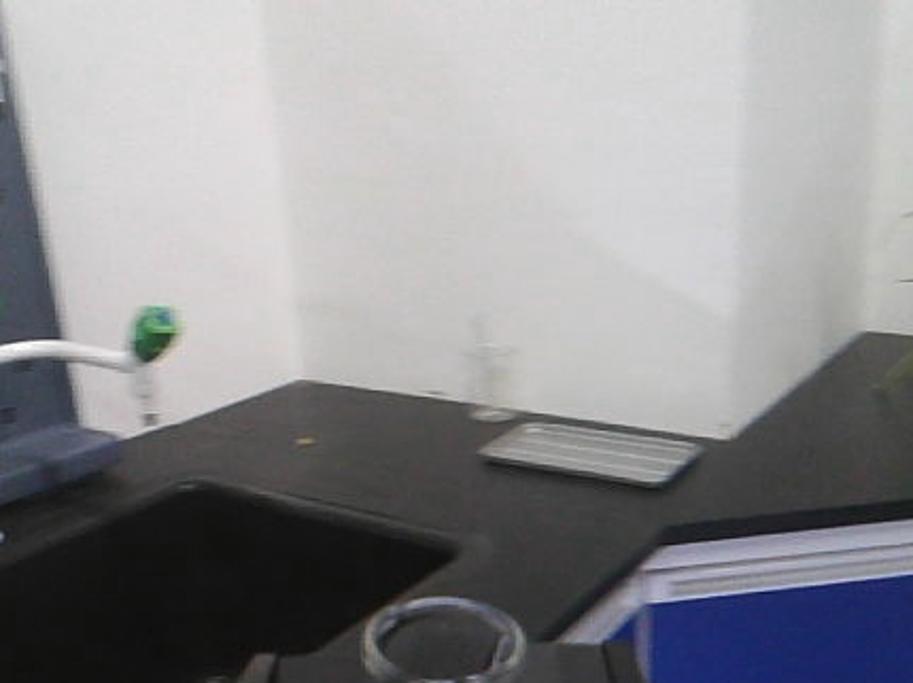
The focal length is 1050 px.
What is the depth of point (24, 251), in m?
1.213
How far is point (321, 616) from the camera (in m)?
1.164
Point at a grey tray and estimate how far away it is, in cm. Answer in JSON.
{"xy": [644, 461], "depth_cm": 121.5}
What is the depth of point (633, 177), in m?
1.258
